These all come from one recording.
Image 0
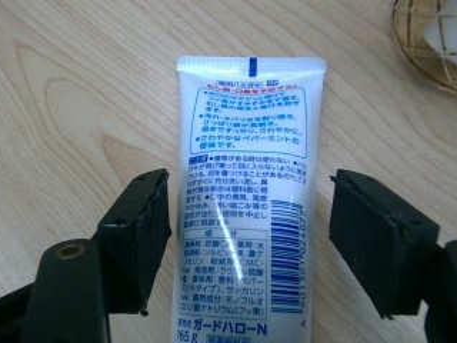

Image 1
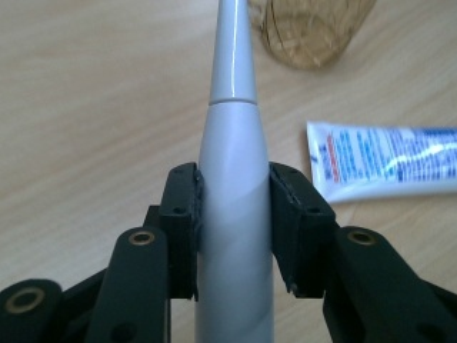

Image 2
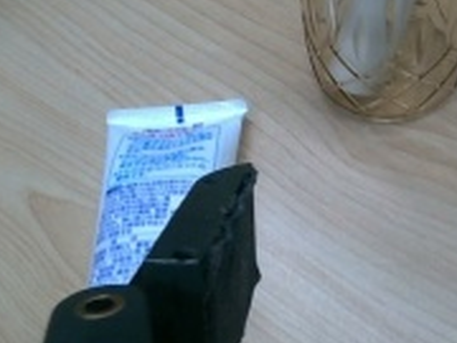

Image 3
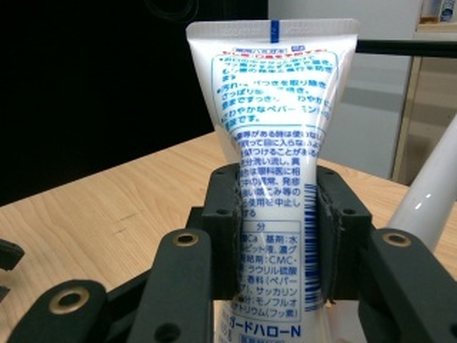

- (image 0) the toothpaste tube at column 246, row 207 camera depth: 0.094 metres
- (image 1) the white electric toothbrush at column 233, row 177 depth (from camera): 0.092 metres
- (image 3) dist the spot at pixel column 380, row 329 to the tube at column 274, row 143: 0.053 metres
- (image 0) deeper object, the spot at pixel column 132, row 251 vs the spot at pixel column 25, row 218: The spot at pixel column 25, row 218
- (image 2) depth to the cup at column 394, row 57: 0.204 metres
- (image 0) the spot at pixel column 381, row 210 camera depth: 0.074 metres
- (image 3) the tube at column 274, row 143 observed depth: 0.090 metres
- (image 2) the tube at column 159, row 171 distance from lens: 0.217 metres
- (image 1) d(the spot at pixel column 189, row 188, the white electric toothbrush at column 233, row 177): 0.014 metres
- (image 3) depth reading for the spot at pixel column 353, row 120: 1.381 metres
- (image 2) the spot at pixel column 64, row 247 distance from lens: 0.235 metres
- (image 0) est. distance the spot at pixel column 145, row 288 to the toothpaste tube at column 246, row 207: 0.037 metres
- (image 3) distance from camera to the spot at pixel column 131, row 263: 0.303 metres
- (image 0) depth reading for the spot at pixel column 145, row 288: 0.073 metres
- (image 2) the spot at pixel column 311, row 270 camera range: 0.206 metres
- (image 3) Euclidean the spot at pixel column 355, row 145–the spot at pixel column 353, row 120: 0.114 metres
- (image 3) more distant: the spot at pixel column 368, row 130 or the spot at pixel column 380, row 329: The spot at pixel column 368, row 130
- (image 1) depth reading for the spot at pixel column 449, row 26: 0.299 metres
